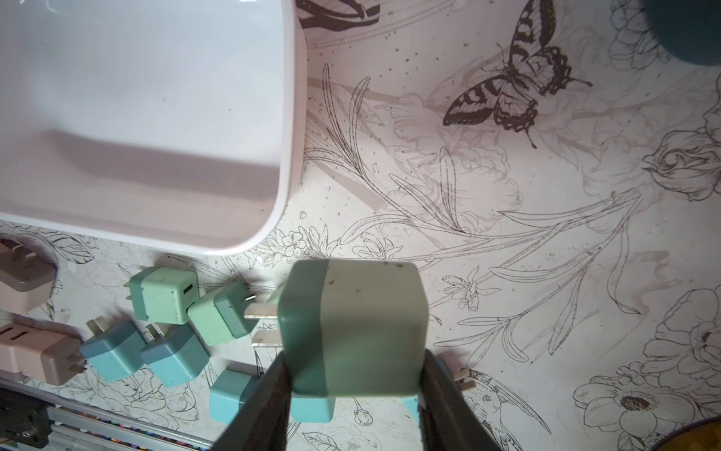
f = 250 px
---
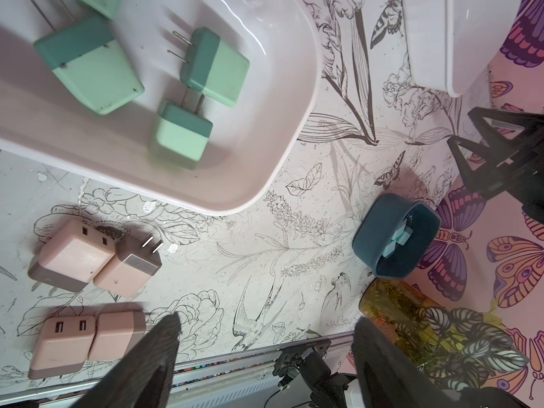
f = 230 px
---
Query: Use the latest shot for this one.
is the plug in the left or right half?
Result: left
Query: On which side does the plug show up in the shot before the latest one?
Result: left
